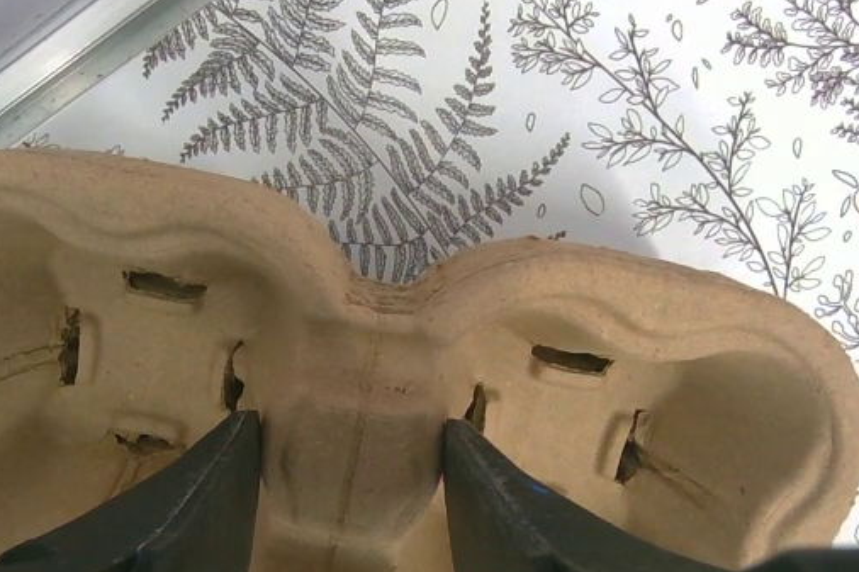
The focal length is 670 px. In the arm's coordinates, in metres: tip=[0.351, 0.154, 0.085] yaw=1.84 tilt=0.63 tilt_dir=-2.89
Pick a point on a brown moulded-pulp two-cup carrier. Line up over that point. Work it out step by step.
Brown moulded-pulp two-cup carrier: at (58, 313)
Where the gripper would land: (350, 432)
Offset right in the image: about -0.072 m
Offset up in the image: about 0.023 m
Image right, in the arm's axes = (cos(yaw), sin(yaw)) = (cos(1.84), sin(1.84)) = (-0.266, 0.964)
Image up, in the arm's axes = (-sin(yaw), cos(yaw)) = (-0.964, -0.266)
Move = offset right * image right + offset up * image up = -0.072 * (-0.266, 0.964) + 0.023 * (-0.964, -0.266) = (-0.003, -0.076) m
New position = tip + move = (0.351, 0.154) + (-0.003, -0.076) = (0.348, 0.078) m
Length of the move = sqrt((-0.003)^2 + (-0.076)^2) = 0.076 m
Lined up to begin with (within 0.02 m)? 0.076 >= 0.02, so no
